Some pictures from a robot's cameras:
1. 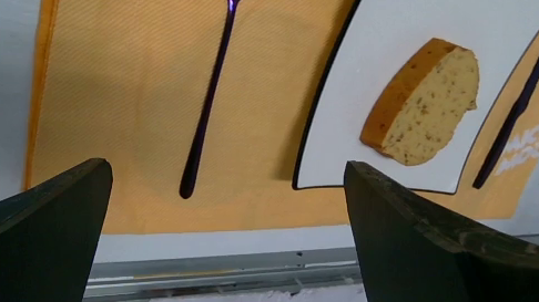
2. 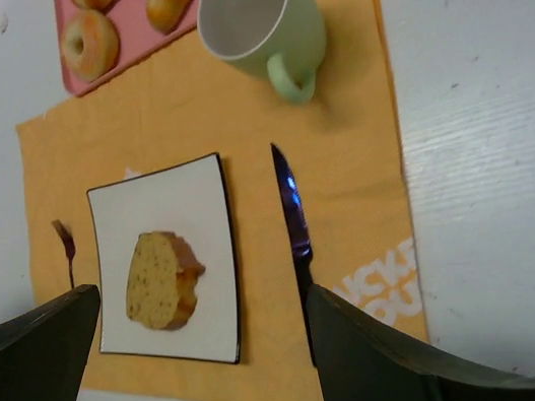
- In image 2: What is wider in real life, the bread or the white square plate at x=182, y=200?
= white square plate
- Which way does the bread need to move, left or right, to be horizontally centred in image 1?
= left
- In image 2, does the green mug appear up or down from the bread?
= up
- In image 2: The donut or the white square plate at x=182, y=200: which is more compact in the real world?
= donut
